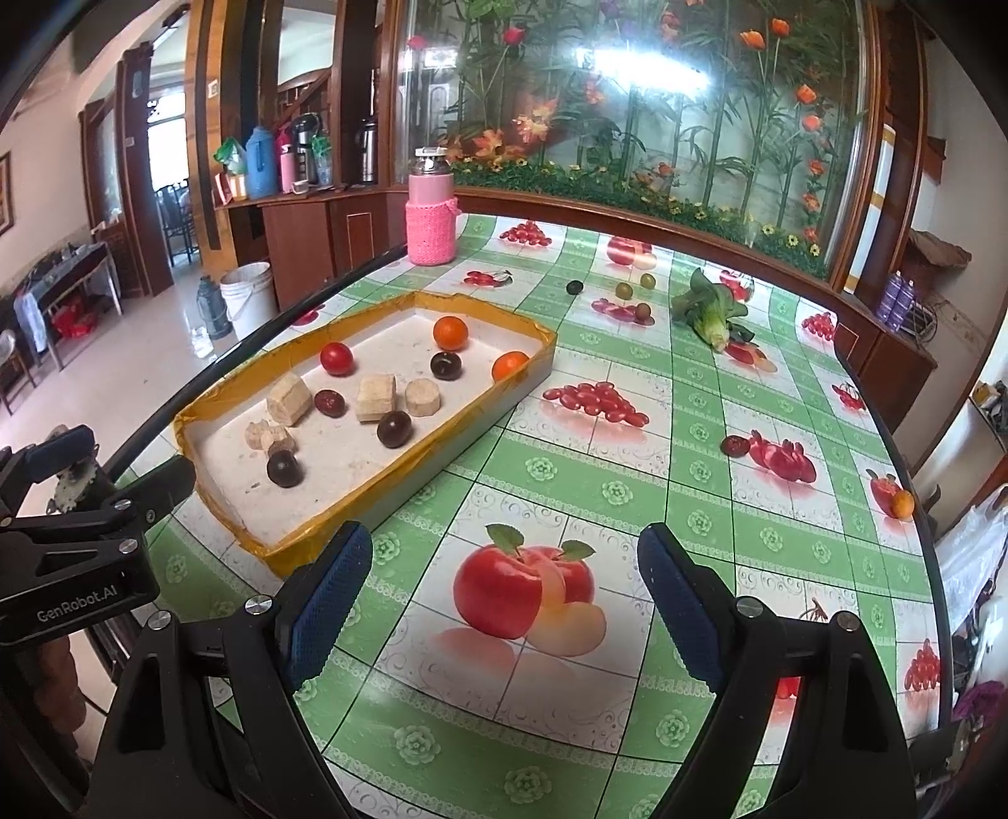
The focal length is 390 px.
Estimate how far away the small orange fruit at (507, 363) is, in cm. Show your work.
Real size ≈ 3.2 cm
Edge pixels: (492, 375), (523, 352)
Size in pixels = √((523 − 492)² + (375 − 352)²) = 39 px
Distance from the camera = focal length × real size / size in pixels = 390 × 3.2 / 39 = 32.0 cm
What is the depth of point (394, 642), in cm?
17.7
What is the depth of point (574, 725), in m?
0.148
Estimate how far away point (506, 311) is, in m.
0.358
